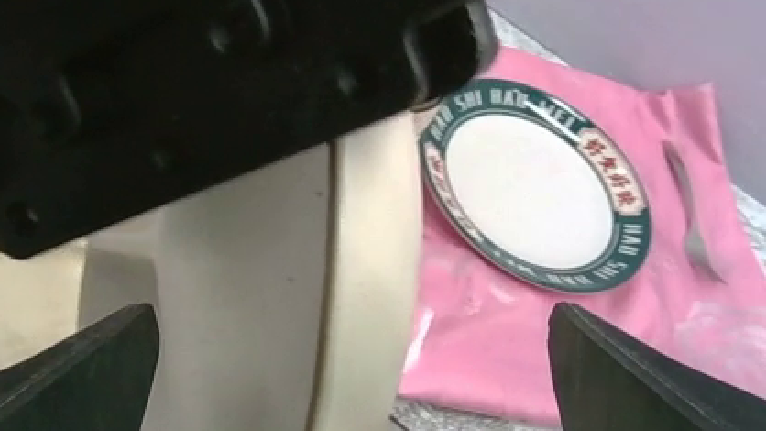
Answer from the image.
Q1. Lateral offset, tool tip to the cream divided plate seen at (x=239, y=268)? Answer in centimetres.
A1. 3 left

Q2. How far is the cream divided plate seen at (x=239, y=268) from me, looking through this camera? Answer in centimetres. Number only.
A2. 20

